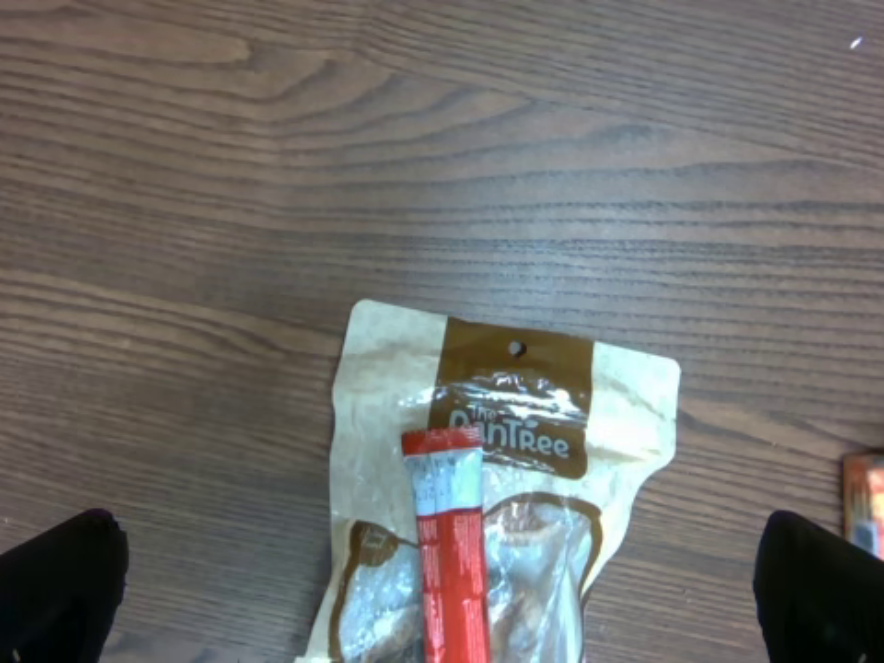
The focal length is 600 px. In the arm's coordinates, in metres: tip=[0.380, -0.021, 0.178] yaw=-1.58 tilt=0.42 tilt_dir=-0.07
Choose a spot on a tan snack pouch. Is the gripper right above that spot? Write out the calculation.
Tan snack pouch: at (568, 396)
Going straight down, the gripper lands at: (420, 398)
Error right in the picture ≈ 0.066 m
Error up in the picture ≈ 0.000 m
Picture right, in the arm's axes = (cos(yaw), sin(yaw)) = (cos(-1.58), sin(-1.58)) = (-0.009, -1.000)
Picture up, in the arm's axes = (-sin(yaw), cos(yaw)) = (1.000, -0.009)
Move = error right × picture right + error up × picture up = 0.066 × (-0.009, -1.000) + 0.000 × (1.000, -0.009) = (-0.001, -0.066) m
Target = tip + move = (0.380, -0.021) + (-0.001, -0.066) = (0.379, -0.087) m
Length of the move = √((-0.001)² + (-0.066)²) = 0.066 m
Lined up (within 0.02 m)? 0.066 ≥ 0.02, so no
